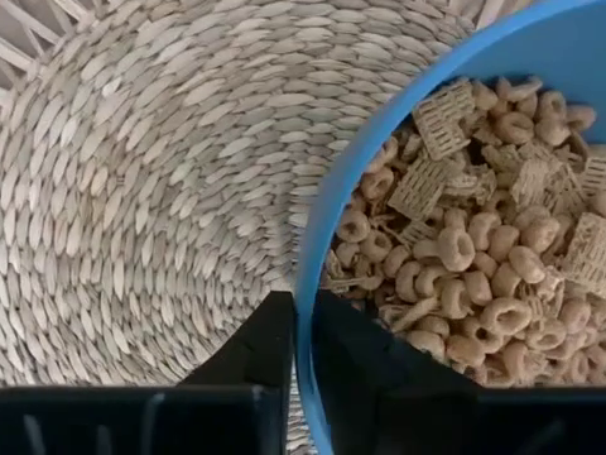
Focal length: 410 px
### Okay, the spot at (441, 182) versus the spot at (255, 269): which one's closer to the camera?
spot at (441, 182)

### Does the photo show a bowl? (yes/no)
yes

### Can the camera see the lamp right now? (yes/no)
no

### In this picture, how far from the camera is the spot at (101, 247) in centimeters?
14.9

